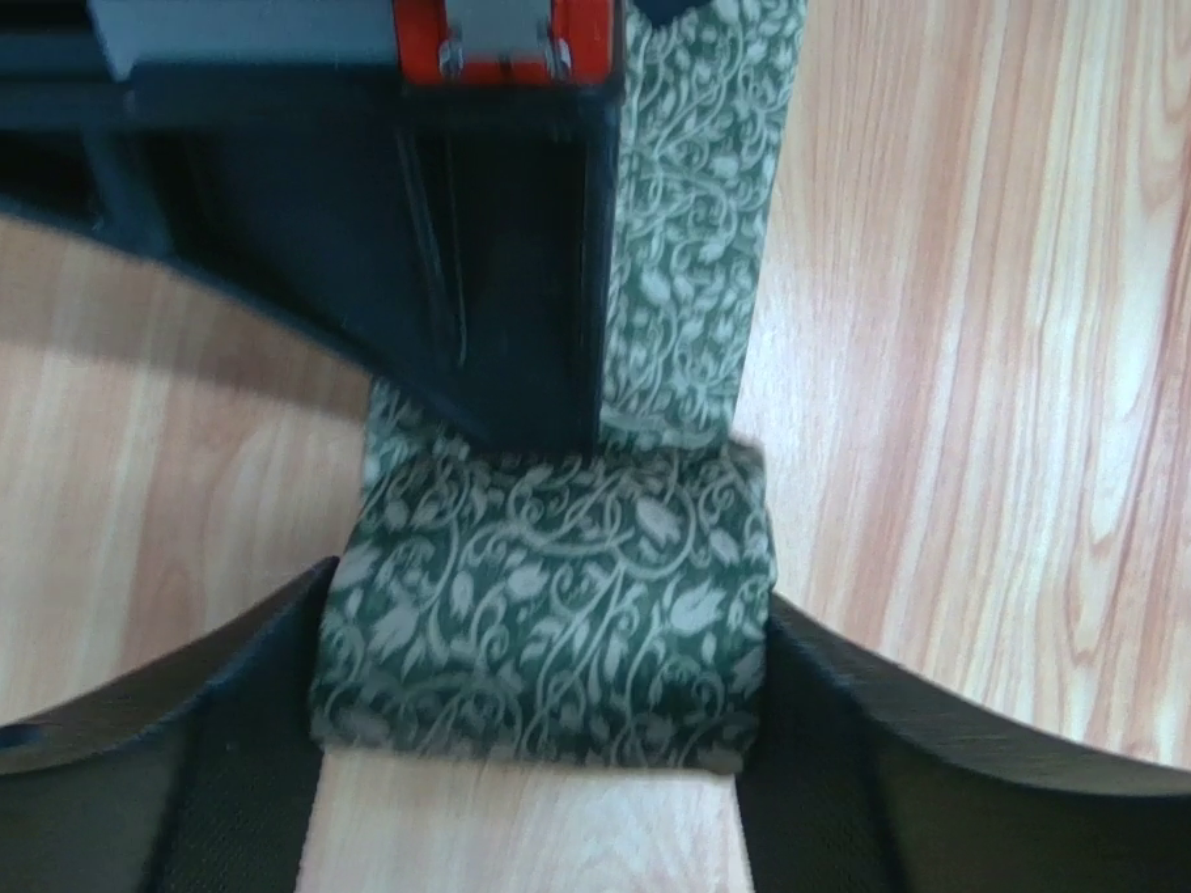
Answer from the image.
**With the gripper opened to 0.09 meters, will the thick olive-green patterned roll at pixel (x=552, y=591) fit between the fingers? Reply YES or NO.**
YES.

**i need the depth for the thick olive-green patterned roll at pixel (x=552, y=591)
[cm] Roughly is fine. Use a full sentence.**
In camera coordinates, the thick olive-green patterned roll at pixel (x=552, y=591) has a depth of 12 centimeters.

